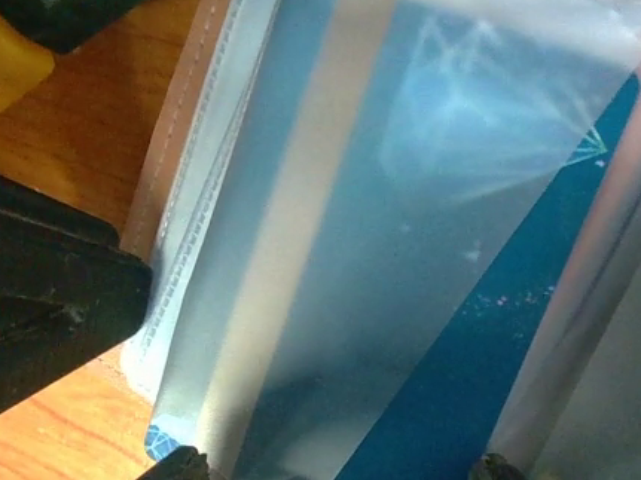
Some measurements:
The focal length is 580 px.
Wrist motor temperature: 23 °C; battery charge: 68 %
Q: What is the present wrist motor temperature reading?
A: The wrist motor temperature reading is 23 °C.
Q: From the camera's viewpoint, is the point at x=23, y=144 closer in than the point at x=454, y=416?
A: Nope.
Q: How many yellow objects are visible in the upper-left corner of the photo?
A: There is one yellow object visible in the upper-left corner.
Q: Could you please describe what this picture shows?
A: The picture is a close view of a blue item with a pale stripe beneath translucent plastic, resting beside layered, stitched-looking edges on a wooden surface, with dark objects at the left and yellow in the upper-left corner.
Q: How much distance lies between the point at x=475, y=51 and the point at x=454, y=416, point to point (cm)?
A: ~5.5 cm.
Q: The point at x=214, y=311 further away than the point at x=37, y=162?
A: Nope.
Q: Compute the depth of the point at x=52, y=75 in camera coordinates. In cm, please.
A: ~13.4 cm.
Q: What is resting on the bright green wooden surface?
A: The wooden surface is orange-brown rather than bright green, and a blue item partly covered by translucent plastic is resting on it.
